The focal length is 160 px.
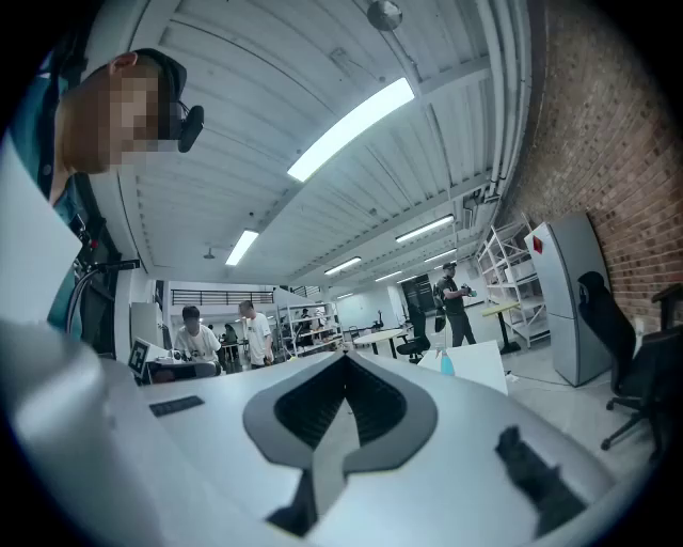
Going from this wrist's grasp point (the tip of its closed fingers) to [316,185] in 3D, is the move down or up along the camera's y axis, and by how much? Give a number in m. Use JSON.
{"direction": "up", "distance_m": 1.214}

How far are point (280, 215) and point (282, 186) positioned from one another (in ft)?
1.201

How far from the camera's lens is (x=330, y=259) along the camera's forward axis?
3972mm

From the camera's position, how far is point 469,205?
8.525ft

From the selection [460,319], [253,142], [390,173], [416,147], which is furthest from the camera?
[460,319]

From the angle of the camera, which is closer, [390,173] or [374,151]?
[374,151]

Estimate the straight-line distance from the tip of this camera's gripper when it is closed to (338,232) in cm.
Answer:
320.4

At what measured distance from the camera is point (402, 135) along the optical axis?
53.49 inches

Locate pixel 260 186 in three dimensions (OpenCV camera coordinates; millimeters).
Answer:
(-1015, -1068, 1643)

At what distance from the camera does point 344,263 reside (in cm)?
398.5

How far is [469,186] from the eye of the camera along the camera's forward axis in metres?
2.127

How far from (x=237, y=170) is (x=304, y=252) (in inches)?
96.45

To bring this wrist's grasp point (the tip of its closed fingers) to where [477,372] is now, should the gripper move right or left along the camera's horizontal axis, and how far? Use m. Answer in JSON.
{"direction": "right", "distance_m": 0.768}

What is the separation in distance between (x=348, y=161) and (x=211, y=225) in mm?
2145

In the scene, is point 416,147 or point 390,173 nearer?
point 416,147

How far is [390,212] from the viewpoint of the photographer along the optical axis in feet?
9.241

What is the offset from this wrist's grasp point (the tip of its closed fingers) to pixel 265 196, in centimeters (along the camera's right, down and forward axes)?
(-102.7, -107.5, 170.1)

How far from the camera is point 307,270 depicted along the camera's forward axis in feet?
14.422

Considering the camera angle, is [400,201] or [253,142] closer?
[253,142]

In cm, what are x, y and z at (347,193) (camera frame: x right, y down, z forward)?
(1.7, -117.7, 215.9)

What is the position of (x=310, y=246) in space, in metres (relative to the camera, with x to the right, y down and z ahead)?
(-0.796, -0.657, 3.465)

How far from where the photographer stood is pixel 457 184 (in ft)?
7.384

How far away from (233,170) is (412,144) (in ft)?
6.597

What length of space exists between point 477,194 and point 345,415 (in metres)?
4.351

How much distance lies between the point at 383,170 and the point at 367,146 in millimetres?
454

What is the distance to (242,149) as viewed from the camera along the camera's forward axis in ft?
3.740

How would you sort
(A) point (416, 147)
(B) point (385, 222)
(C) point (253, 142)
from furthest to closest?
(B) point (385, 222) > (A) point (416, 147) > (C) point (253, 142)
